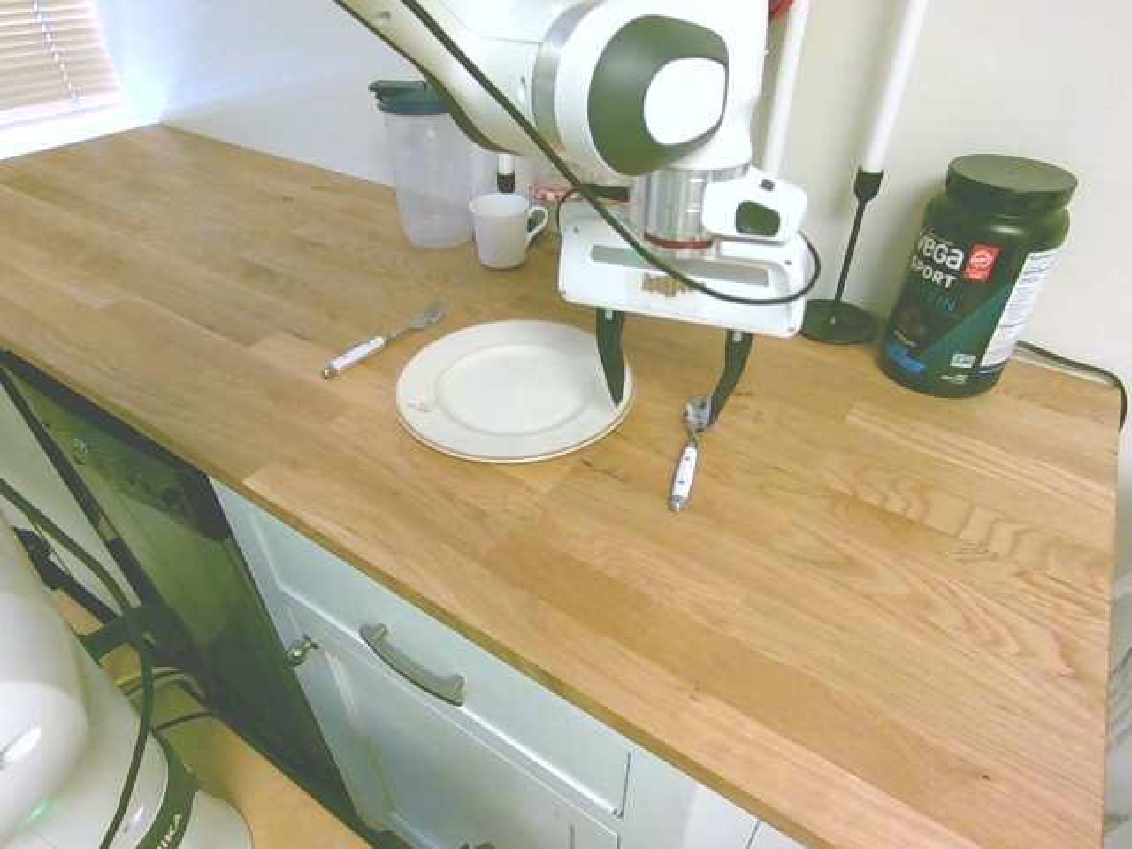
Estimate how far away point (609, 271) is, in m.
0.559
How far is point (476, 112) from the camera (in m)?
0.450
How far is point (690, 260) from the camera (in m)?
0.530
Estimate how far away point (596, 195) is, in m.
0.543
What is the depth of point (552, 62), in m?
0.390
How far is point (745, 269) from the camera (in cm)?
51.8
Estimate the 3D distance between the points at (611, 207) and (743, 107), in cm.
12.6
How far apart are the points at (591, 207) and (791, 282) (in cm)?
16.4
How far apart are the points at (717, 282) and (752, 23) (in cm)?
17.0
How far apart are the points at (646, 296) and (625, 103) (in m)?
0.197
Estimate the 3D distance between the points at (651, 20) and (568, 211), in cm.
19.8
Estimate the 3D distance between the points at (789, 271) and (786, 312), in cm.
3.4
